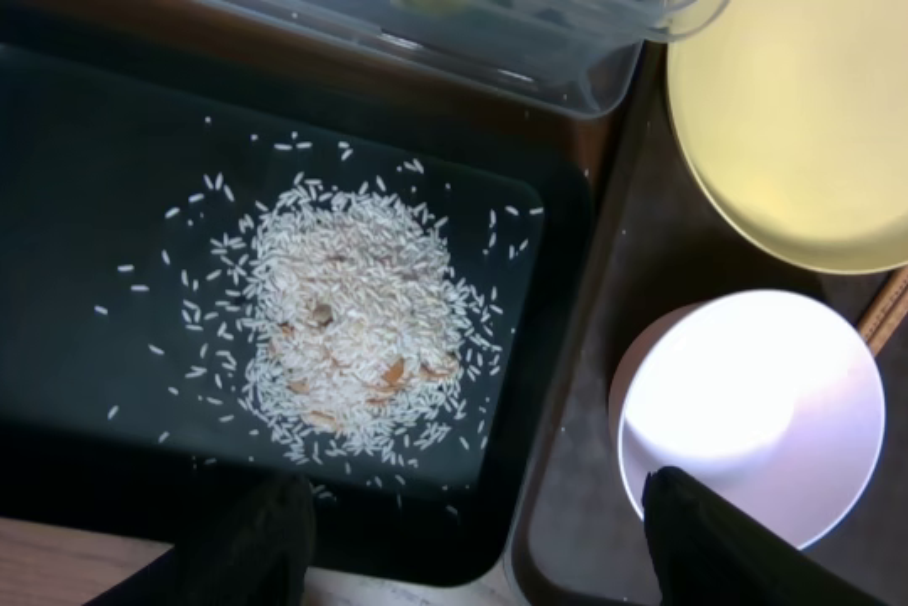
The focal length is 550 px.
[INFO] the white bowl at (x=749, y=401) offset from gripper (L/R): 139mm right
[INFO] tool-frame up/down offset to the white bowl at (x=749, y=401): 92mm down
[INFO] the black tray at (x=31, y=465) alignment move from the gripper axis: 195mm left, 97mm down
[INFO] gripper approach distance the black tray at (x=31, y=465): 111mm
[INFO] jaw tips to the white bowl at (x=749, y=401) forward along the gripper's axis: 154mm
